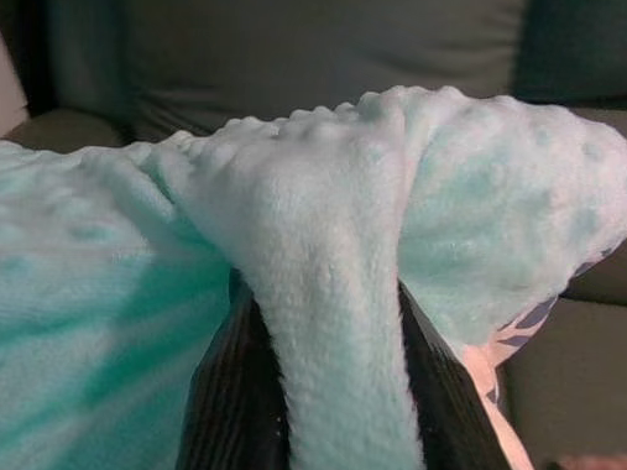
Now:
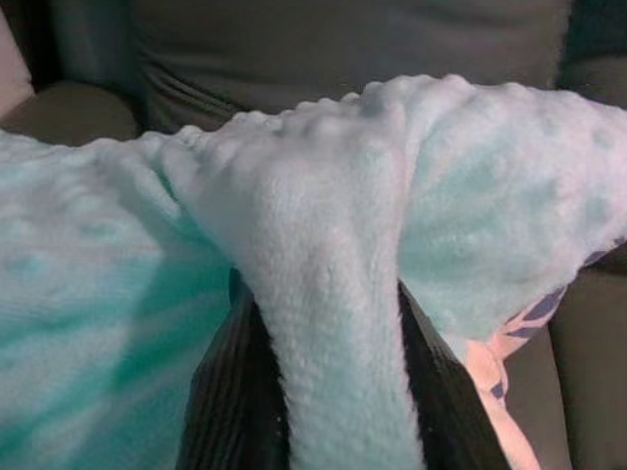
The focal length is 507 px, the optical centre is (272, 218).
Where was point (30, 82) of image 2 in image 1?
[25, 107]
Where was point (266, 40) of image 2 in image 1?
[250, 80]
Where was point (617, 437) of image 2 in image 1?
[553, 438]
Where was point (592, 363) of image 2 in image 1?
[535, 375]
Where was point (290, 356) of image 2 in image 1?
moved
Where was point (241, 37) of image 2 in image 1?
[228, 76]
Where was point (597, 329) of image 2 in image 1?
[540, 345]
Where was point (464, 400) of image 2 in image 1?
on the gripper
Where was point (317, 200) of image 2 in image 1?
moved
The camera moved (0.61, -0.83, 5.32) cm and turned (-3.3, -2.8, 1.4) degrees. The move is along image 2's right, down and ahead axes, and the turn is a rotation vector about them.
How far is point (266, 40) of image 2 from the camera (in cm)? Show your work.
Match in image 1: (250, 80)
Lens distortion: small
Corrected for the turn = (250, 80) rotated by (3.3, 2.8, -1.4) degrees = (271, 49)
Parallax in y = 49 - 40 = 9 px, too small to triangulate
Estimated depth ≈ 53.7 cm
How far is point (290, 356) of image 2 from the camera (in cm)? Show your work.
Match in image 1: it moved, so can't triangulate
Estimated depth ≈ 6.3 cm
